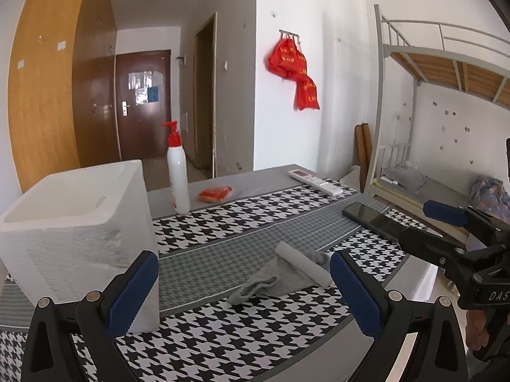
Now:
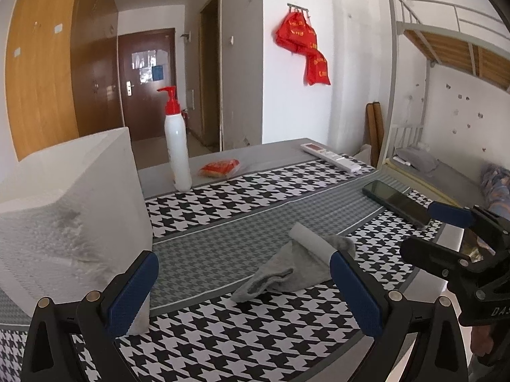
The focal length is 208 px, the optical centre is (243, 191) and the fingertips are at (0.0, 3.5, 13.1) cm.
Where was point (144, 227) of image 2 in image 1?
[152, 245]
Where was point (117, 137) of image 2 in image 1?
[135, 171]
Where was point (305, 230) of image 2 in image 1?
[288, 248]
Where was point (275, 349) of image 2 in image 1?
[264, 341]
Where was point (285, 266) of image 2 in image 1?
[271, 275]
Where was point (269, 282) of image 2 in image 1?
[258, 287]
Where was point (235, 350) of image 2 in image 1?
[231, 341]
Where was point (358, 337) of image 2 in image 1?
[334, 332]
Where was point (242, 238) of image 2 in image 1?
[235, 255]
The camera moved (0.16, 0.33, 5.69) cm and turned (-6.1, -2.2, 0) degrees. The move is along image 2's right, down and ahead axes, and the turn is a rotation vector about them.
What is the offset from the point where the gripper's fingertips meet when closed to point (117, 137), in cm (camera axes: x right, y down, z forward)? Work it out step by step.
In image 1: (135, 171)
Lens distortion: too large to triangulate
Depth by eye ≈ 17.2 cm
Right of the camera ≈ -12.4 cm
Down from the camera ≈ -5.3 cm
Offset = (right, down, depth) - fingertips = (-12.4, -5.3, 17.2) - (0.0, 3.5, 13.1) = (-12.4, -8.8, 4.1) cm
Would closing now pinch that exact spot? no
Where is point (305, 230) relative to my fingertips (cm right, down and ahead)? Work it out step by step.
In image 1: (288, 248)
Lens distortion: small
With the camera's turn undone = (288, 248) rotated by (6.1, 2.2, 0) degrees = (295, 225)
Parallax in x = 295 - 305 = -10 px
Pixels from centre = 295 - 243 = 52 px
Depth = (focal length · move right - pixels from centre · move ahead) / parallax = (208 · 0.16 - 52 · 5.69) / (-10) = (33.28 - 295.88) / (-10) = -262.6 / (-10) = 26.3 cm
Right of the camera ≈ 8.1 cm
Down from the camera ≈ 5.2 cm
Offset = (right, down, depth) - fingertips = (8.1, 5.2, 26.3) - (0.0, 3.5, 13.1) = (8.1, 1.7, 13.2) cm
Would closing now pinch that exact spot? no
